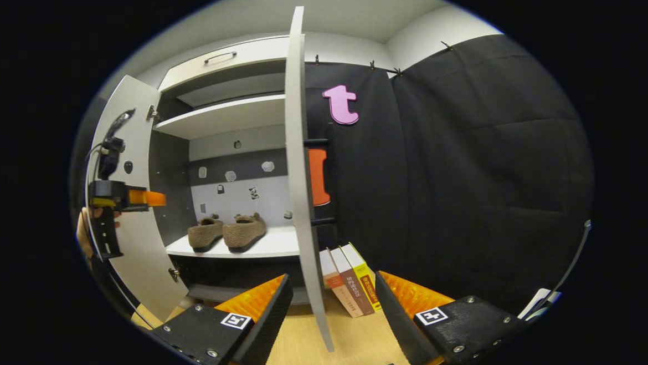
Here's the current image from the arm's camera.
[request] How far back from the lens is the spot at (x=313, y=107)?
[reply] 0.915m
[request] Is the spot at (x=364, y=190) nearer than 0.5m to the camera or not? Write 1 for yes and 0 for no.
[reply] 0
